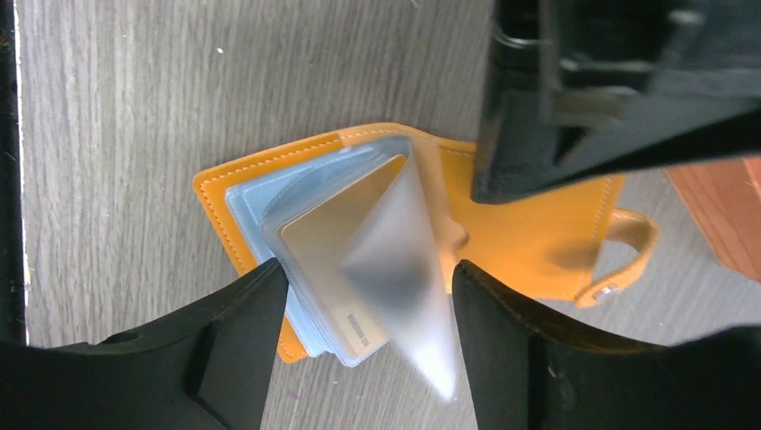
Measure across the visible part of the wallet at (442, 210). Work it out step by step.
Real size ~ 17.4 cm
Opposite edges: (195, 186), (657, 231)
Size in the image = sqrt((657 - 195)**2 + (231 - 186)**2) = 464 px
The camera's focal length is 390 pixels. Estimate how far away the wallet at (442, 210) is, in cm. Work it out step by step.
Distance = focal length * real size / size in the image = 390 * 17.4 / 464 = 14.6 cm
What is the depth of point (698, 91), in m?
0.060
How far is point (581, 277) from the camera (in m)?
0.162
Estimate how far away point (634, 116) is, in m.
0.084
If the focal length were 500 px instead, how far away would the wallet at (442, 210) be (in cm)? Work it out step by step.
Distance = focal length * real size / size in the image = 500 * 17.4 / 464 = 18.8 cm
